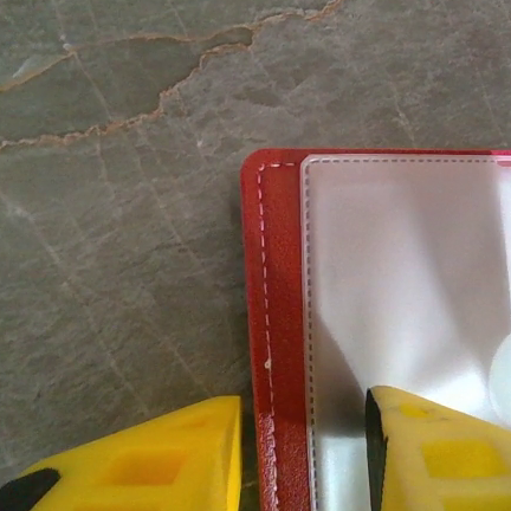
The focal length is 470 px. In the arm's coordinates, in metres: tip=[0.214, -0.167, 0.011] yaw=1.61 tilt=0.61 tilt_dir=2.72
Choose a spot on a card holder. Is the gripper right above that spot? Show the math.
Card holder: at (406, 311)
Spot straight below the gripper: (311, 413)
Error right in the image ~ 0.019 m
Error up in the image ~ 0.020 m
Image right, in the arm's axes = (cos(yaw), sin(yaw)) = (cos(1.61), sin(1.61)) = (-0.039, 0.999)
Image up, in the arm's axes = (-sin(yaw), cos(yaw)) = (-0.999, -0.039)
Move = error right * image right + error up * image up = 0.019 * (-0.039, 0.999) + 0.020 * (-0.999, -0.039) = (-0.021, 0.018) m
New position = tip + move = (0.214, -0.167) + (-0.021, 0.018) = (0.193, -0.149) m
Length of the move = sqrt((-0.021)**2 + 0.018**2) = 0.028 m
Lined up (within 0.02 m)? 0.028 >= 0.02, so no
